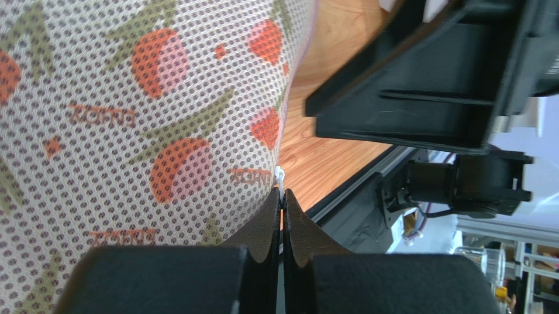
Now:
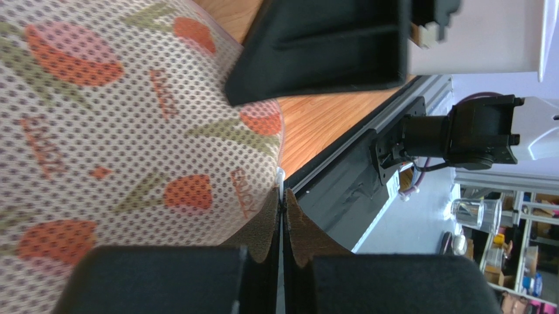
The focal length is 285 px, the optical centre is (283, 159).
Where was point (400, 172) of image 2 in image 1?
[404, 216]
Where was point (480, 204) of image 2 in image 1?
[483, 253]
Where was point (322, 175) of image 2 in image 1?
[331, 215]
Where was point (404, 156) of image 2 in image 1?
[409, 201]
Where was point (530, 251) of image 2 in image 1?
[535, 307]
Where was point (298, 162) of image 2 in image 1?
[310, 202]
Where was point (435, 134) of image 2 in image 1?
[439, 180]
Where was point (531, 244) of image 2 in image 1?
[535, 299]
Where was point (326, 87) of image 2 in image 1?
moved
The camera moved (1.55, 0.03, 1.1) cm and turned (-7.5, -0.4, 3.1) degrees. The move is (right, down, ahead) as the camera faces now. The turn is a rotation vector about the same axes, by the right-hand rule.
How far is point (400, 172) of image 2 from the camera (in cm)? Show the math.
Match in image 1: (404, 216)
Lens distortion: small
Without the rotation = (404, 216) rotated by (7.5, 0.4, -3.1) degrees = (406, 172)
Parallax in x = 406 - 400 = 6 px, too small to triangulate
Depth ≈ 46.2 cm
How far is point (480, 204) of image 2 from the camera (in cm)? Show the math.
Match in image 1: (483, 253)
Lens distortion: small
Without the rotation = (483, 253) rotated by (7.5, 0.4, -3.1) degrees = (483, 203)
Parallax in x = 483 - 480 = 3 px, too small to triangulate
Depth ≈ 67.3 cm
